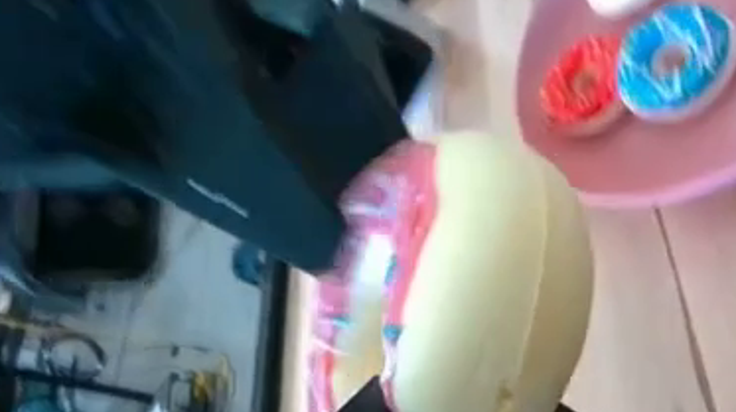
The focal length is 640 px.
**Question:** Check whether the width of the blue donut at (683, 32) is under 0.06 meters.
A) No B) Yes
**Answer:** B

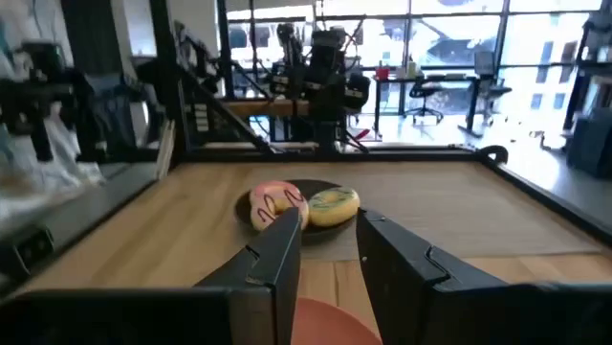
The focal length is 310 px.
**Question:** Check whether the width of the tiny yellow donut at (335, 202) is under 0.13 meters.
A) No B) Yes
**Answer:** B

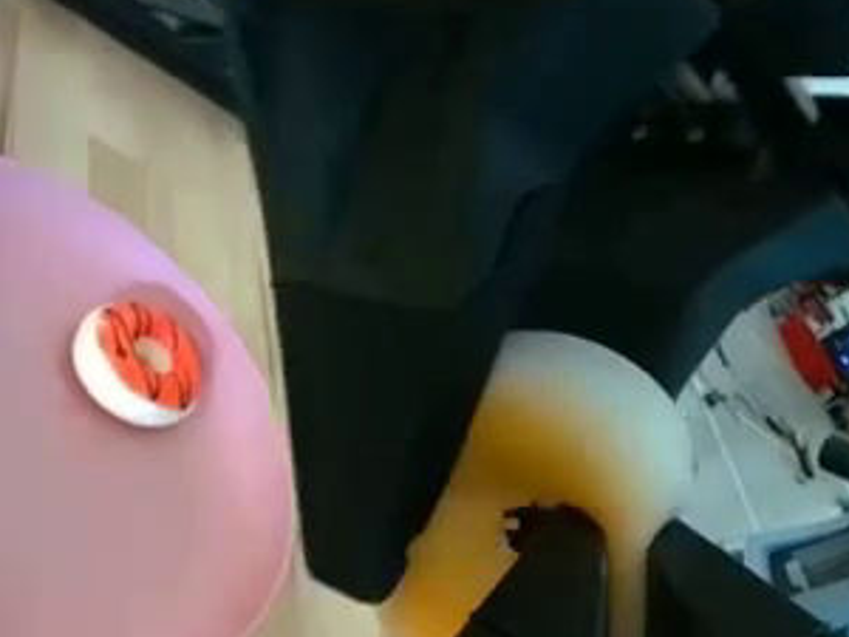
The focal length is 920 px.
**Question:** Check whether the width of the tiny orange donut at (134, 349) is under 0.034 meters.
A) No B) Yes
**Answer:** A

